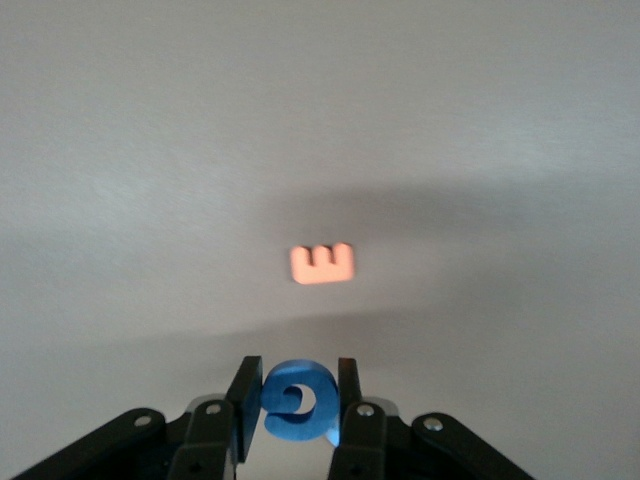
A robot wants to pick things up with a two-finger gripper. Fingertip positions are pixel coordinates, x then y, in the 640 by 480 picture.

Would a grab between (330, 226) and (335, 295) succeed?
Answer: Yes

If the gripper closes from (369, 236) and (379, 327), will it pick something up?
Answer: No

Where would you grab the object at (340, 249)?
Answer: [[317, 225], [326, 298]]

